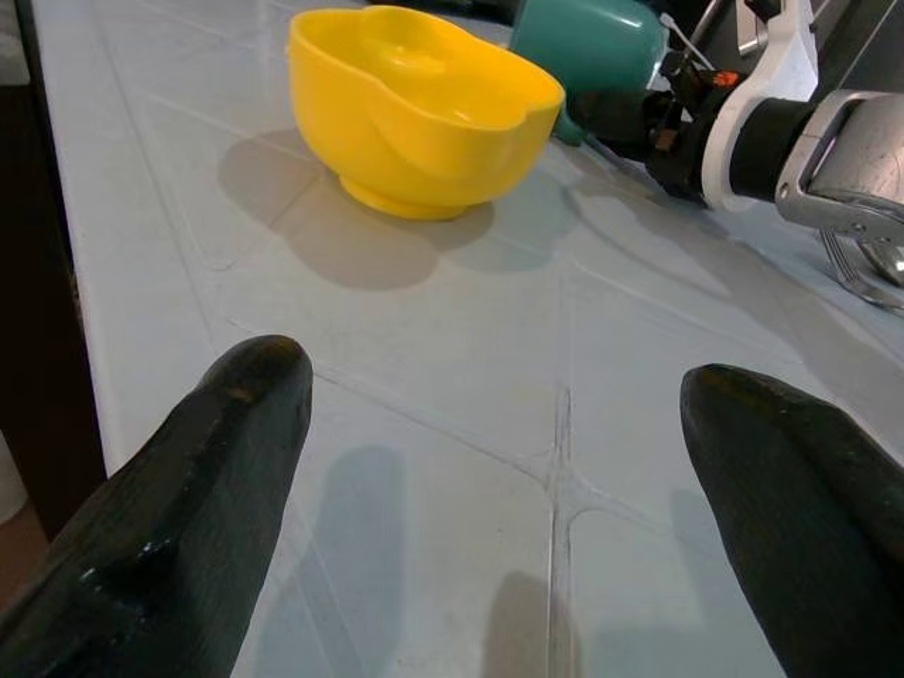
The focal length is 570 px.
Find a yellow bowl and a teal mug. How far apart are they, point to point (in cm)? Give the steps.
Yellow bowl: at (428, 119), depth ≈ 18.1 cm
Teal mug: at (591, 43), depth ≈ 34.1 cm
Difference across the image ≈ 13.9 cm
Depth difference = 34.1 - 18.1 = 16.0 cm
Distance = sqrt(difference across the image^2 + depth difference^2) = sqrt(13.9^2 + 16.0^2) = 21.2 cm
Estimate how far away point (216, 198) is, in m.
0.211
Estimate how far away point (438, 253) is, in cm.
22.3
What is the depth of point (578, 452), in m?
0.161
